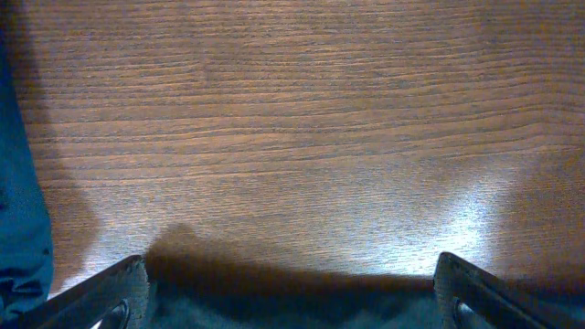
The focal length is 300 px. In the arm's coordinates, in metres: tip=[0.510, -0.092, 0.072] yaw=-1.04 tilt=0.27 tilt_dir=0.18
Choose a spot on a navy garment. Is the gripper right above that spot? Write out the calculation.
Navy garment: at (25, 223)
Going straight down, the gripper lands at: (279, 194)
Gap right in the image ~ -0.127 m
Gap up in the image ~ -0.007 m
Image right, in the arm's axes = (cos(yaw), sin(yaw)) = (cos(-1.04), sin(-1.04)) = (0.506, -0.862)
Image up, in the arm's axes = (-sin(yaw), cos(yaw)) = (0.862, 0.506)
Move = gap right * image right + gap up * image up = -0.127 * (0.506, -0.862) + (-0.007) * (0.862, 0.506) = (-0.070, 0.106) m
Goal = tip + move = (0.510, -0.092) + (-0.070, 0.106) = (0.440, 0.014) m
Distance to move = sqrt((-0.070)**2 + 0.106**2) = 0.127 m
Lined up (within 0.02 m)? 0.127 >= 0.02, so no
